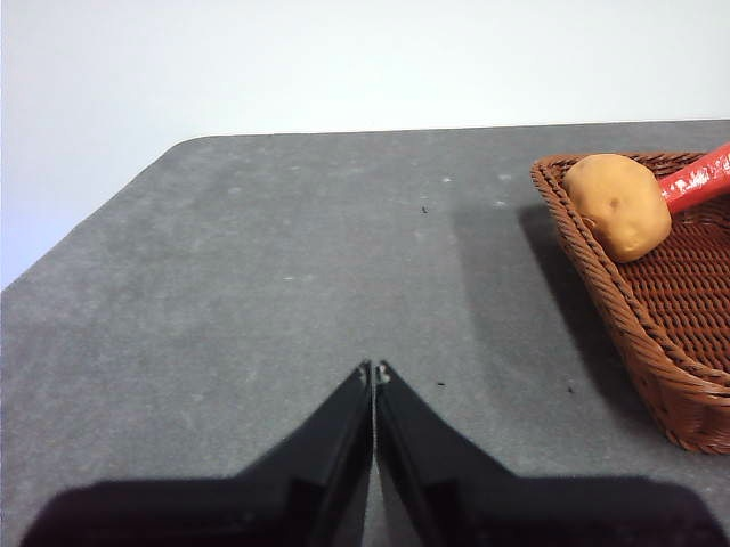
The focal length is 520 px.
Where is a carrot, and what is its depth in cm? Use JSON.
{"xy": [698, 178], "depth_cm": 39.8}
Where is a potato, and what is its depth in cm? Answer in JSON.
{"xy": [617, 206], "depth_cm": 35.9}
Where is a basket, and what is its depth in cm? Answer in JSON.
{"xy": [639, 319], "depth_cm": 24.6}
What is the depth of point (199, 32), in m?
0.685
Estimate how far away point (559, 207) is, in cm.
35.5
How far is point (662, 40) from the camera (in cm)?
67.3
